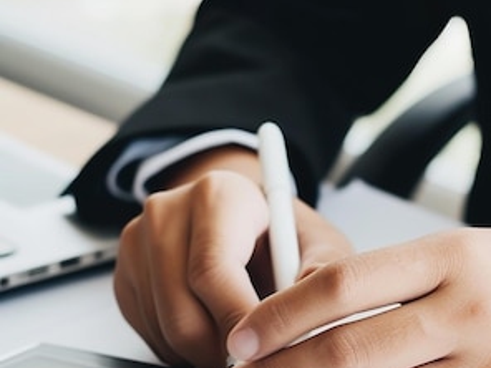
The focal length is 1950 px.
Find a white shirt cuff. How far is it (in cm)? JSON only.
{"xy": [168, 158], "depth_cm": 105.8}
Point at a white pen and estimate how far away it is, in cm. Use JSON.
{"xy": [276, 221], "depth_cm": 88.2}
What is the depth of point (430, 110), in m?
1.301
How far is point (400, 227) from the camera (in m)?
1.080
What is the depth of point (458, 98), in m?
1.310
